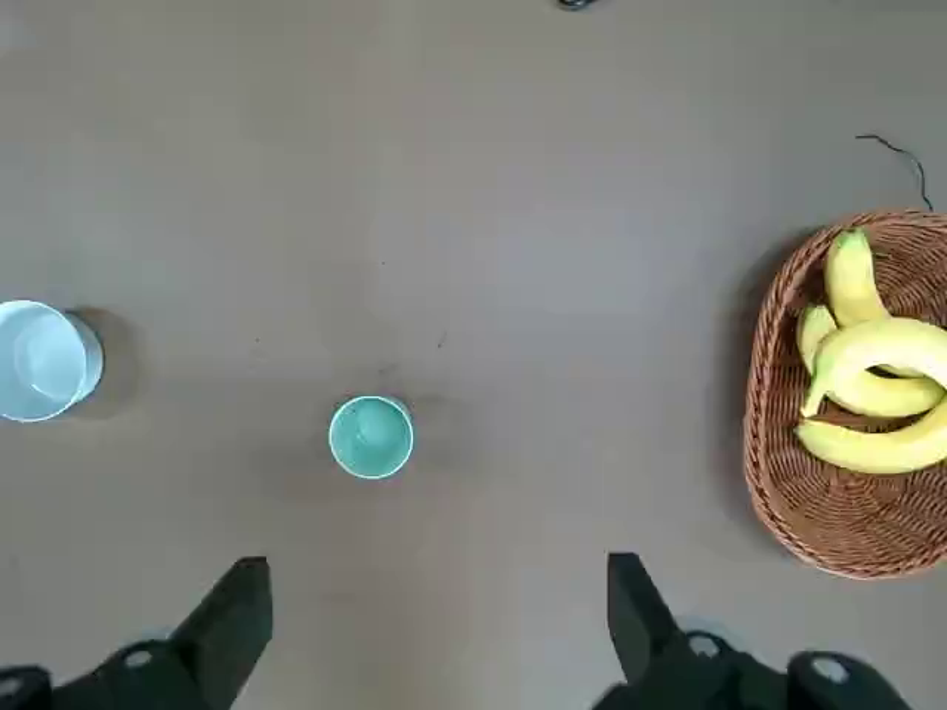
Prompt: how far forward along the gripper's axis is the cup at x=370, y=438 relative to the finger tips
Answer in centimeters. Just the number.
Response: 42.2

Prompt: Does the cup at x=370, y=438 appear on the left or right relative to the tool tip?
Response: left

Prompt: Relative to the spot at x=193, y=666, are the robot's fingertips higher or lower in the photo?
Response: higher

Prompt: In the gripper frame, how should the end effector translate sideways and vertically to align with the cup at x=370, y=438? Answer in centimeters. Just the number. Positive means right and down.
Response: (-10.0, 7.7)

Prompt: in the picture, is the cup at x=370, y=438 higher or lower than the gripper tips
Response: higher

